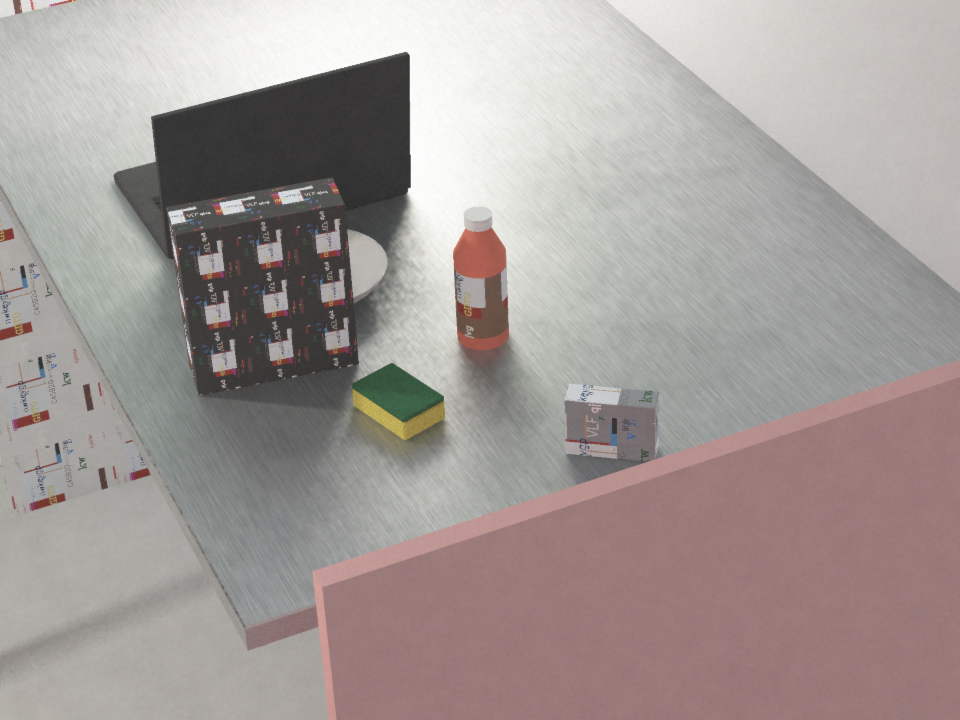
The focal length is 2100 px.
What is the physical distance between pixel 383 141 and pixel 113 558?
114.8cm

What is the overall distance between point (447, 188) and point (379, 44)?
40.2cm

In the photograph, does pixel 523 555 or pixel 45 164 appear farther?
pixel 45 164

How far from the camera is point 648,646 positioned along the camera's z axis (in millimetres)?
1743

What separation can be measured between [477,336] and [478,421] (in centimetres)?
12.9

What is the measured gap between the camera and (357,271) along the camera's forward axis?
239.3 centimetres

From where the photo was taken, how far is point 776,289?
2.346 metres

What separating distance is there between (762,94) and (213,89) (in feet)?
2.380

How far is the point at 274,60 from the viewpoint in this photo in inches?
112.00

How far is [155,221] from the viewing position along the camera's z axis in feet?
8.175

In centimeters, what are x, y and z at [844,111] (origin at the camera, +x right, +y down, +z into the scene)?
(42.4, -28.9, 244.5)

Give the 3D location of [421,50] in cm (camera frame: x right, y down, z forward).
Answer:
(-7.9, -42.0, 285.3)

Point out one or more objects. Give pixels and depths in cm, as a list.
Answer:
- bottle (480,283): 222.2 cm

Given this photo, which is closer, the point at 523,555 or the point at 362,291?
the point at 523,555

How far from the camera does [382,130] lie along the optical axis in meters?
2.465

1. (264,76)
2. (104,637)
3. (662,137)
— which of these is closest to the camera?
(662,137)

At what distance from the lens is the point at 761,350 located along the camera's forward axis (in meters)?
2.252

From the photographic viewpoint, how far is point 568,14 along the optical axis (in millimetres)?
2925
